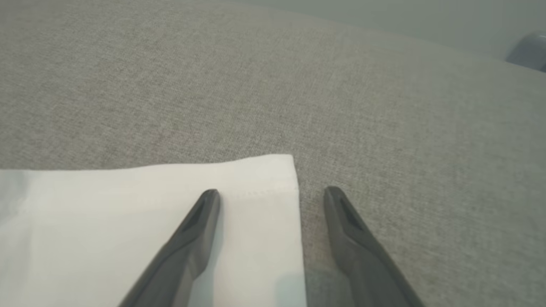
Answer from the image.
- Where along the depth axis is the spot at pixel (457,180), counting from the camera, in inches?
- 4.3 inches.
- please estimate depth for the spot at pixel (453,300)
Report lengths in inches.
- 3.4 inches.
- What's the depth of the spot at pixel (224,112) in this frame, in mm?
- 133 millimeters.
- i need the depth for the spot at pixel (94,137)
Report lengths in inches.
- 5.0 inches.
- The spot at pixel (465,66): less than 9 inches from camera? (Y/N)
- Y.
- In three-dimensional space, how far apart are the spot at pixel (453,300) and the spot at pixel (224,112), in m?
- 0.121 meters.
